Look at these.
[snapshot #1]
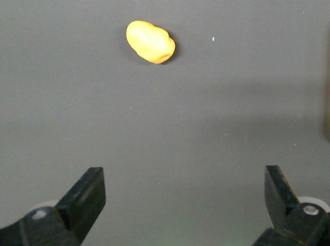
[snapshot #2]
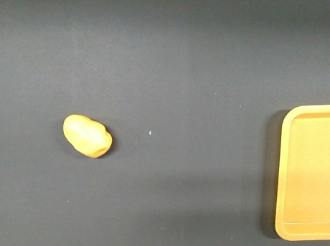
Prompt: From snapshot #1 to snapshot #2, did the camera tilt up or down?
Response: Up

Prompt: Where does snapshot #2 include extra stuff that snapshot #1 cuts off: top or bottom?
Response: Top

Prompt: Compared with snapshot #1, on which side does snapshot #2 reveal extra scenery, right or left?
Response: Right

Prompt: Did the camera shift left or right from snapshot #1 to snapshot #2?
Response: Right

